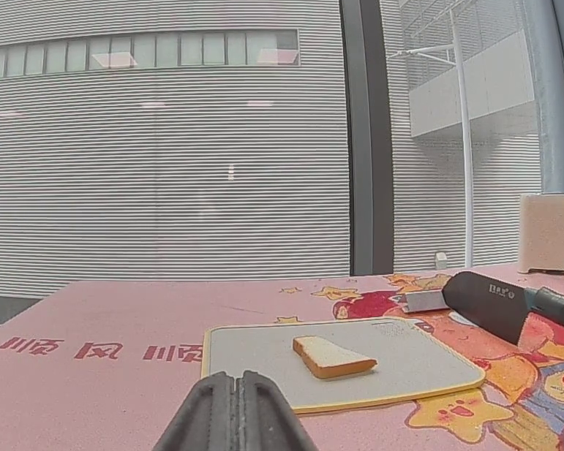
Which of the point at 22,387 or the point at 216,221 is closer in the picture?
the point at 22,387

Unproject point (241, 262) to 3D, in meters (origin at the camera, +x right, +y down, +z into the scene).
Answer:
(-0.114, 0.107, 1.114)

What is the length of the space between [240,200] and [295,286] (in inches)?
17.69

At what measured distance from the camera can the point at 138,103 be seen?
104.0 cm

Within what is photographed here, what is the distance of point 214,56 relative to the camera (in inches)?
41.69

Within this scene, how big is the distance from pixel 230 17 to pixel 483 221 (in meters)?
1.027

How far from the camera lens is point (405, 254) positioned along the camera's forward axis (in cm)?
117.6

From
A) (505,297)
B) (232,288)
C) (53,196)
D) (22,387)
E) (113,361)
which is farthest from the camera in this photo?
(53,196)

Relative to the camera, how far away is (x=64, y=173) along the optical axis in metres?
1.026

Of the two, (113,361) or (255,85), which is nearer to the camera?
(113,361)

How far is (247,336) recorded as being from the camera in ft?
1.480

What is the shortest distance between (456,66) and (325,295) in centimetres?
95.0

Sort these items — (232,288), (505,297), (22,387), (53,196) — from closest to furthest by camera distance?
(22,387), (505,297), (232,288), (53,196)

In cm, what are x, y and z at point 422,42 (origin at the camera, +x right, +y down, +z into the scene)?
(46.6, -57.5, 113.9)

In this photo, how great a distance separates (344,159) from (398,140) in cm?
18.0

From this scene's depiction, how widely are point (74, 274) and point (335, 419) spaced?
3.311 feet

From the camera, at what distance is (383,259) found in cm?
109.3

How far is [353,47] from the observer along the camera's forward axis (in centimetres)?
108.8

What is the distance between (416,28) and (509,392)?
115.5cm

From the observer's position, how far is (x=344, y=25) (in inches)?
43.59

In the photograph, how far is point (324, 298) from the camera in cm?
63.2

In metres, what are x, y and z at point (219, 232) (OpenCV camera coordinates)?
(-0.176, 0.023, 1.100)

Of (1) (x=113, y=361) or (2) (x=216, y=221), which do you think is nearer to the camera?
(1) (x=113, y=361)
